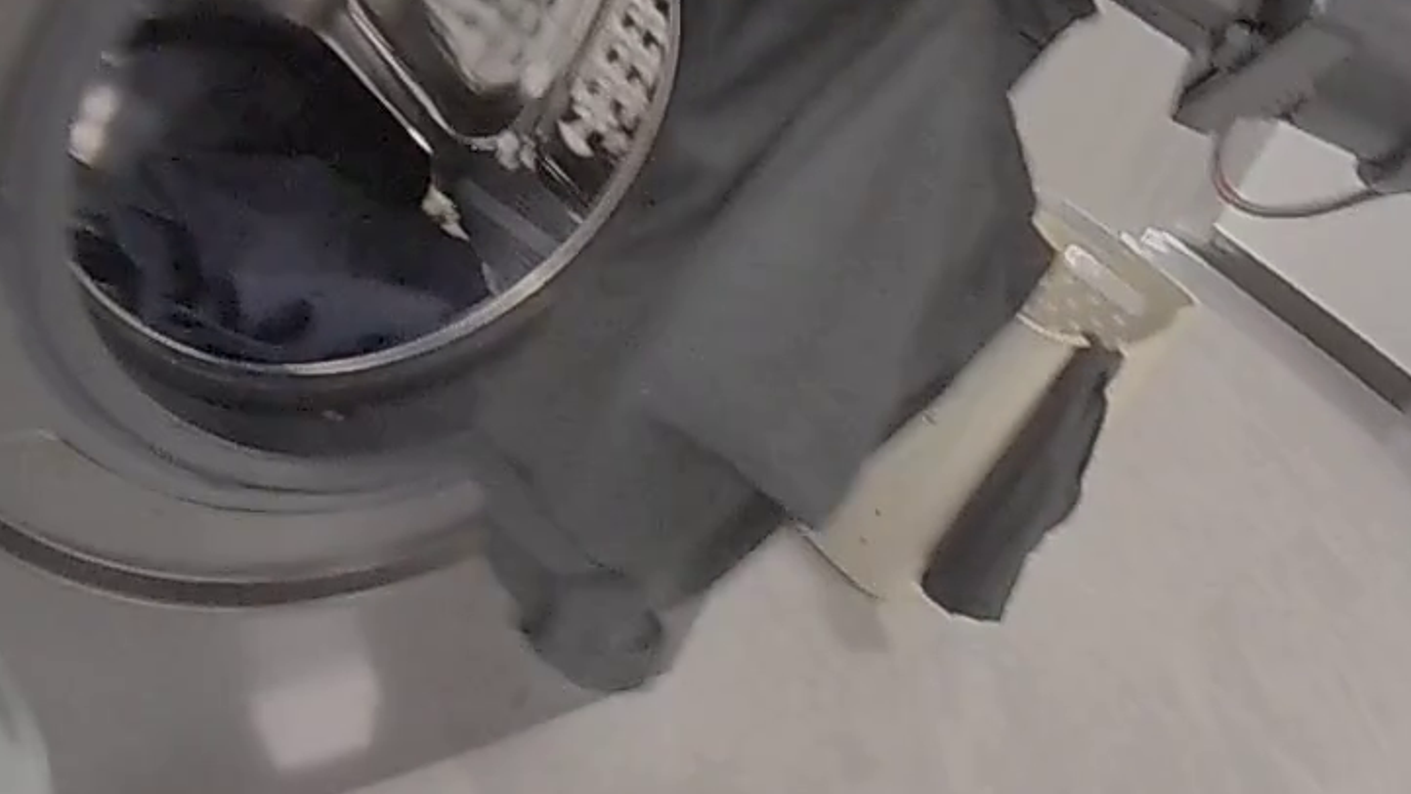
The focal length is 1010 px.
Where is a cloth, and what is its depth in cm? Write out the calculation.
Position in the image: (817, 249)
Opposite edges: (633, 193), (955, 375)
Apparent span = sqrt((955 - 633)^2 + (375 - 193)^2) = 370 px
True span ≈ 11.1 cm
Depth = focal length * true span / apparent span = 1010 * 11.1 / 370 = 30.3 cm
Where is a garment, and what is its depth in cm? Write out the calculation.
Position in the image: (1025, 499)
Opposite edges: (947, 611), (1119, 354)
Apparent span = sqrt((1119 - 947)^2 + (611 - 354)^2) = 309 px
True span ≈ 27.5 cm
Depth = focal length * true span / apparent span = 1010 * 27.5 / 309 = 89.9 cm
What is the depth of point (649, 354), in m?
0.283
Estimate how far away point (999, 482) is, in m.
0.889
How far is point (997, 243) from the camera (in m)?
0.301
